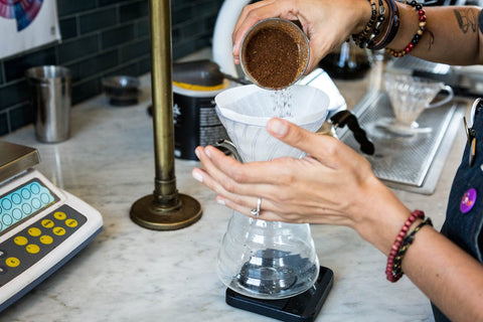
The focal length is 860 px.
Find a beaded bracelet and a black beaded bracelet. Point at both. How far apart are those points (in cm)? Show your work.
Beaded bracelet: at (399, 243), depth ≈ 84.2 cm
Black beaded bracelet: at (405, 249), depth ≈ 84.3 cm
Gap across the image ≈ 0.8 cm
Depth gap = 84.3 − 84.2 = 0.1 cm
Distance = √(gap across the image² + depth gap²) = √(0.8² + 0.1²) = 0.8 cm
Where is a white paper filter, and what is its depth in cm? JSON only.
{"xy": [259, 112], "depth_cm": 98.6}
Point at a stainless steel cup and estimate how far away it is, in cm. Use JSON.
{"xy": [50, 102], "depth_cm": 132.3}
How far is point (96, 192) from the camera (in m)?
1.205
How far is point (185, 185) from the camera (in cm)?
124.6
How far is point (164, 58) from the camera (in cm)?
104.1
